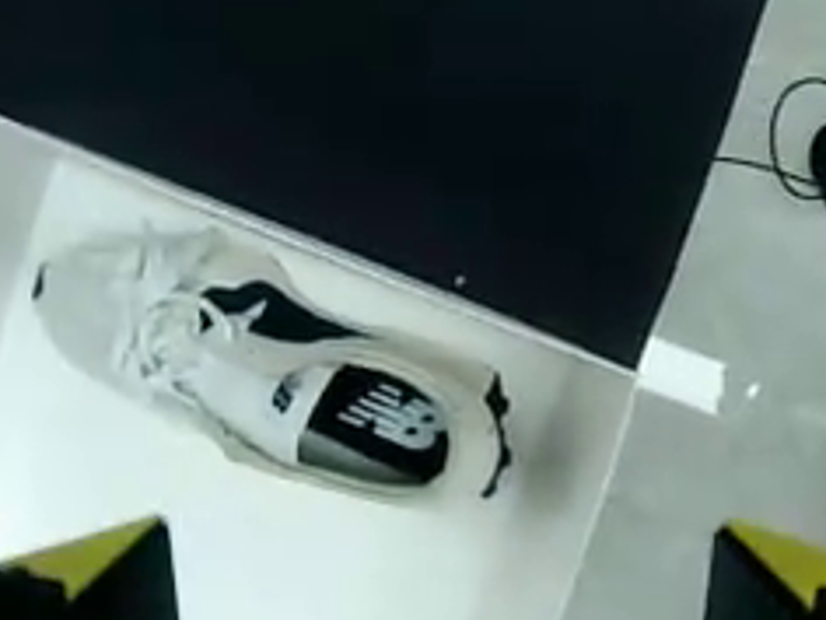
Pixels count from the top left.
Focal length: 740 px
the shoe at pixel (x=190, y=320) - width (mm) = 91
